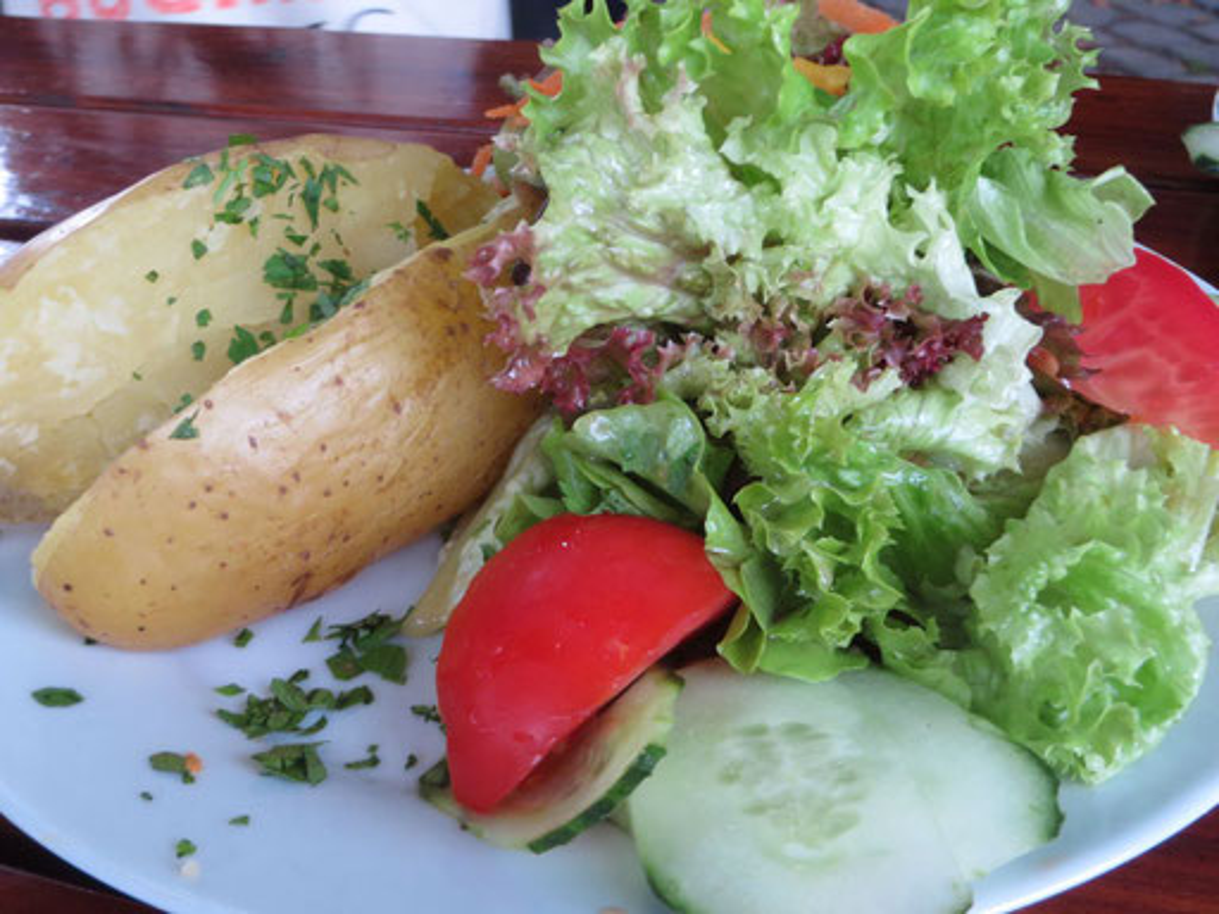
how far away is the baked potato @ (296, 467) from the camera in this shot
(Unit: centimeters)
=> 31.7
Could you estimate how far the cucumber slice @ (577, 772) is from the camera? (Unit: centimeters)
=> 28.5
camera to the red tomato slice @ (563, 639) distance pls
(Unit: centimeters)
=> 28.7
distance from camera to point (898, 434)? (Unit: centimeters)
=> 31.9
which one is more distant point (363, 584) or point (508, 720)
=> point (363, 584)
